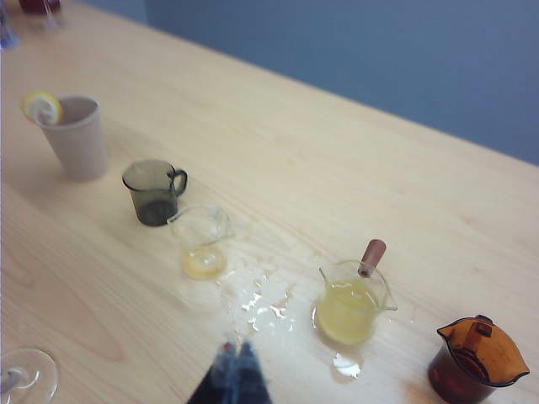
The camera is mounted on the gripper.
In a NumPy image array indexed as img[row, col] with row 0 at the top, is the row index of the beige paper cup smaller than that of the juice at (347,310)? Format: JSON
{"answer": "yes"}
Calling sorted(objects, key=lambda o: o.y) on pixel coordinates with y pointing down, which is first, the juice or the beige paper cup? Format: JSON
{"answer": "the beige paper cup"}
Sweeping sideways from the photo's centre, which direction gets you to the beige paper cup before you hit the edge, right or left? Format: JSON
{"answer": "left"}
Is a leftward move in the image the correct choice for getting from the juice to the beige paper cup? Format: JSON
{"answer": "yes"}
